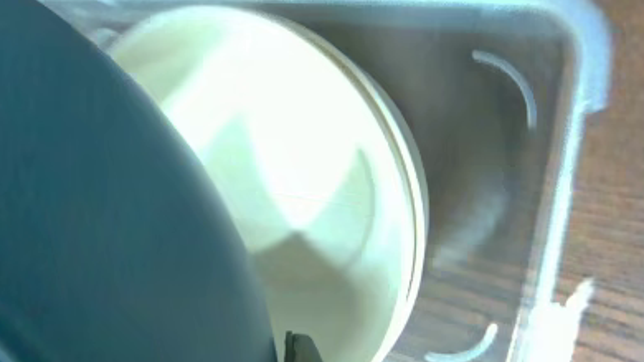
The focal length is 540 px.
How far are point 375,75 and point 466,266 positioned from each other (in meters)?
0.097

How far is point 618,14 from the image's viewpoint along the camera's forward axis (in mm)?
212

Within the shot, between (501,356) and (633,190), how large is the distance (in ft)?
0.301

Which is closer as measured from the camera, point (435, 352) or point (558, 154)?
point (558, 154)

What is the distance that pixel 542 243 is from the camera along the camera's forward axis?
0.240 meters

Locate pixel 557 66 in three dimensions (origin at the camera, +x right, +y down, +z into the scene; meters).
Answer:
(0.092, -0.045, 0.224)

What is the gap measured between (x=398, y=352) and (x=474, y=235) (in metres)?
0.074

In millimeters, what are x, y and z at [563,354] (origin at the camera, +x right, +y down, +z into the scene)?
(102, 74, 245)

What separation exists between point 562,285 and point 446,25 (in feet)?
0.393

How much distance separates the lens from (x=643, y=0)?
0.683 feet

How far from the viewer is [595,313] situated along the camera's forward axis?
0.774ft

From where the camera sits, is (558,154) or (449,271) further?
(449,271)

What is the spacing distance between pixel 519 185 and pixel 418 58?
0.229ft

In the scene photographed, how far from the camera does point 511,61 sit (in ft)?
0.756

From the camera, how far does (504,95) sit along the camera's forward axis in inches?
9.21

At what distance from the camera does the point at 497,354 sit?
0.257 metres

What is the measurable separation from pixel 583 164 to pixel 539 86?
35 millimetres

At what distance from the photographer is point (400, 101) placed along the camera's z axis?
0.833 ft

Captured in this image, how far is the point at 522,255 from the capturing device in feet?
0.800

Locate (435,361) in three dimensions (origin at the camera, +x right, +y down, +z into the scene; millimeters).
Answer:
(54, 87, 271)
